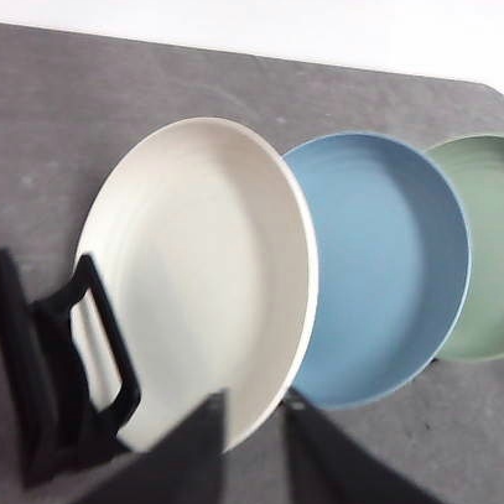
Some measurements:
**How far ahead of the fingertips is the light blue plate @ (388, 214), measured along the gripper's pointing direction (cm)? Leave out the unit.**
28.7

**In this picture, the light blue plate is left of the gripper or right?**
right

